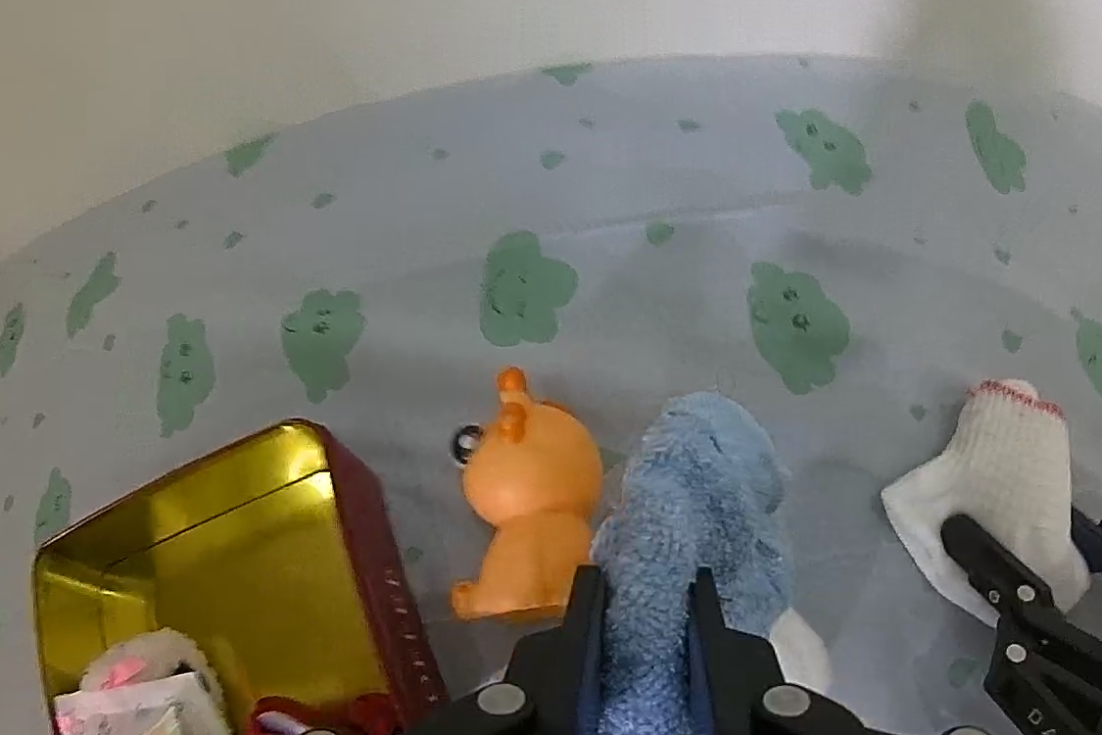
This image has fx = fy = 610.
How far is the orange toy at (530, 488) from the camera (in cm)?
19.0
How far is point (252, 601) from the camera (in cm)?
20.8
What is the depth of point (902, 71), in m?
0.314
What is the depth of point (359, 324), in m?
0.255
